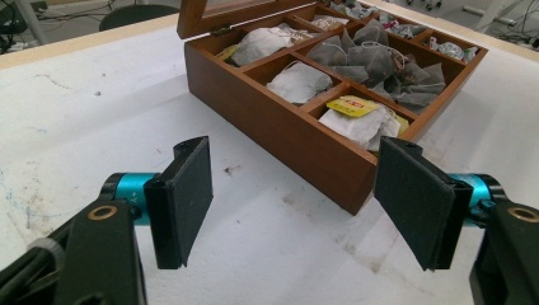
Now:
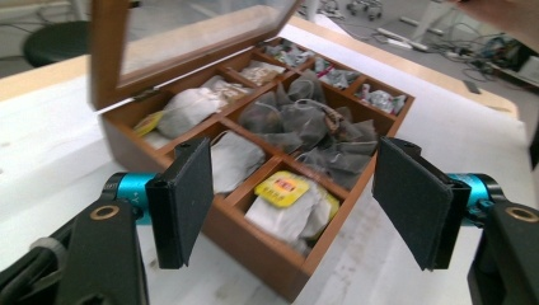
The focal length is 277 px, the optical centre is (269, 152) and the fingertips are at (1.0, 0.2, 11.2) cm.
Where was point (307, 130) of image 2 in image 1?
[374, 66]
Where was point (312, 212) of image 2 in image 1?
[381, 127]
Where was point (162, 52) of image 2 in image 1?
out of view
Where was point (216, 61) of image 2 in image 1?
[283, 11]
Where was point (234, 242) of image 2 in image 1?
[304, 151]
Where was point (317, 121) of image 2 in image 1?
[384, 58]
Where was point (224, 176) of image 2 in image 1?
[296, 91]
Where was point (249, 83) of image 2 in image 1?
[316, 28]
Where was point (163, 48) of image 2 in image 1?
out of view
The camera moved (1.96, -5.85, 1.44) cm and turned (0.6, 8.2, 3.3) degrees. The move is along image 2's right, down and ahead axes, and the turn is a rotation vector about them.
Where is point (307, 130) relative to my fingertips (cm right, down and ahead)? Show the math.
Match in image 1: (374, 66)
Lens distortion: small
With the camera's turn undone = (374, 66) rotated by (-0.6, -8.2, -3.3) degrees = (326, 68)
Disparity in y = 68 - 130 = -62 px
Pixels from centre = 68 - 152 = -84 px
Depth = (focal length * move down - pixels from centre * move ahead) / disparity = (277 * (-5.85) - (-84) * 1.44) / (-62) = (-1620.45 - (-120.96)) / (-62) = -1499.49 / (-62) = 24.2 cm
Right of the camera = (x - centre x) * depth / focal length = (307 - 269) * 24.2 / 277 = 3.3 cm
Down from the camera = (y - centre y) * depth / focal length = (130 - 152) * 24.2 / 277 = -1.9 cm
Offset = (right, down, depth) - fingertips = (3.3, -1.9, 24.2) - (1.0, 0.2, 11.2) = (2.3, -2.1, 13.0) cm
Would the fingertips close on that exact spot? no
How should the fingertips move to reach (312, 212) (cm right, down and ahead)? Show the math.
Match in image 1: (381, 127)
Lens distortion: small
With the camera's turn undone = (381, 127) rotated by (-0.6, -8.2, -3.3) degrees = (336, 126)
Disparity in y = 126 - 212 = -86 px
Pixels from centre = 126 - 152 = -26 px
Depth = (focal length * move down - pixels from centre * move ahead) / disparity = (277 * (-5.85) - (-26) * 1.44) / (-86) = (-1620.45 - (-37.44)) / (-86) = -1583.01 / (-86) = 18.4 cm
Right of the camera = (x - centre x) * depth / focal length = (312 - 269) * 18.4 / 277 = 2.9 cm
Down from the camera = (y - centre y) * depth / focal length = (212 - 152) * 18.4 / 277 = 4.0 cm
Offset = (right, down, depth) - fingertips = (2.9, 4.0, 18.4) - (1.0, 0.2, 11.2) = (1.9, 3.8, 7.2) cm
Would the fingertips close on that exact spot? no
